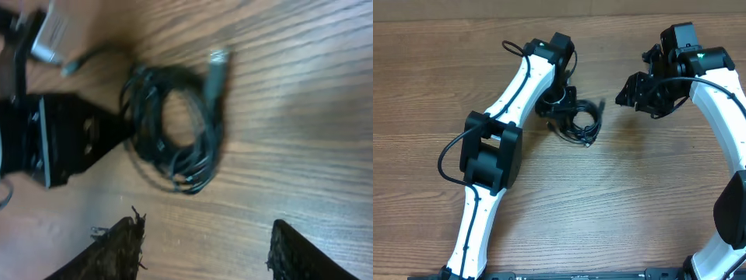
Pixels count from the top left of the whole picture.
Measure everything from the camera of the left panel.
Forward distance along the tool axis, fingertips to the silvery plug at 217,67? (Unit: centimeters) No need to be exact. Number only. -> 16
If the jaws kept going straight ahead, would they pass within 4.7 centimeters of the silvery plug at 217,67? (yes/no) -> Yes
